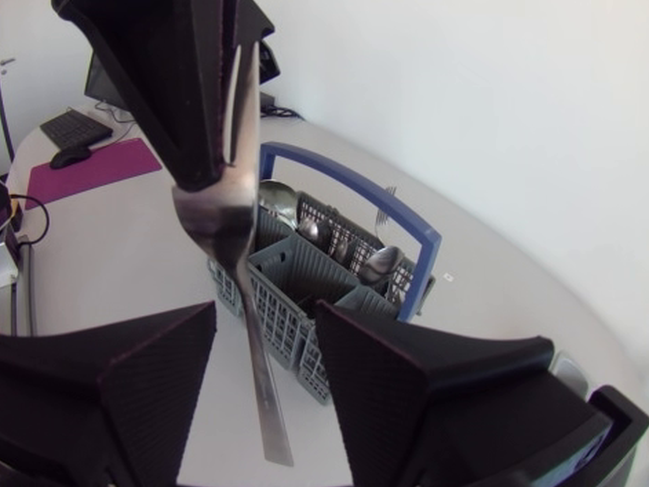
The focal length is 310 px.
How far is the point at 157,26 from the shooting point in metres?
0.061

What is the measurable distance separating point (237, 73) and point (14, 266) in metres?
0.461

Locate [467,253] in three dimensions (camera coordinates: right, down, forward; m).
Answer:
(0.298, 0.023, 0.600)

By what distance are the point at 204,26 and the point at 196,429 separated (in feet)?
1.100

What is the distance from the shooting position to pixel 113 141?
735mm

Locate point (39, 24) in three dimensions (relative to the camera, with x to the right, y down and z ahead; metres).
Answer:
(-1.941, -1.579, 1.078)

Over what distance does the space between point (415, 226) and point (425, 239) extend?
0.040 feet

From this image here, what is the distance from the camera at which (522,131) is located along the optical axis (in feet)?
1.861

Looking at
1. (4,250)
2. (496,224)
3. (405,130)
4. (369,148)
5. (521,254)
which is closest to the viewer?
(4,250)

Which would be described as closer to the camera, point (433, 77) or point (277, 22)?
point (433, 77)

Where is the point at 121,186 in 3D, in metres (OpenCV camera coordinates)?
(-0.431, -0.120, 0.563)

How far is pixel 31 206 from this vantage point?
449 millimetres

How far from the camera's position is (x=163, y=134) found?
2.65 inches

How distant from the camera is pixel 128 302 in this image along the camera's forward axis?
0.360 m

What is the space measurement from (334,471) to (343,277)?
0.205 metres

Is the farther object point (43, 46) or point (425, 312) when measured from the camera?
point (43, 46)

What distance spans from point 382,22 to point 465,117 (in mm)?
346

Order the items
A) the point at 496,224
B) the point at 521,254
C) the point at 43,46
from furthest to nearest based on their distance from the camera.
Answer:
1. the point at 43,46
2. the point at 496,224
3. the point at 521,254

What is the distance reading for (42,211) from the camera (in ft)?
1.474

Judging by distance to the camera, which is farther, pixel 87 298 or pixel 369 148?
pixel 369 148

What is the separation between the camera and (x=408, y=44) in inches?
26.76

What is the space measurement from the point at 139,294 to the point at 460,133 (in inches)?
29.51

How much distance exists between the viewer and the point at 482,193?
0.698m
